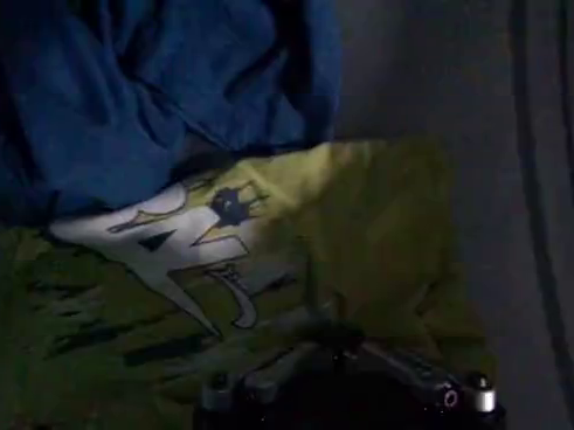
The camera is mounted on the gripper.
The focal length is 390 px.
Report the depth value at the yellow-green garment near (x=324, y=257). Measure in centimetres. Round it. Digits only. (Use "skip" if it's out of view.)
17
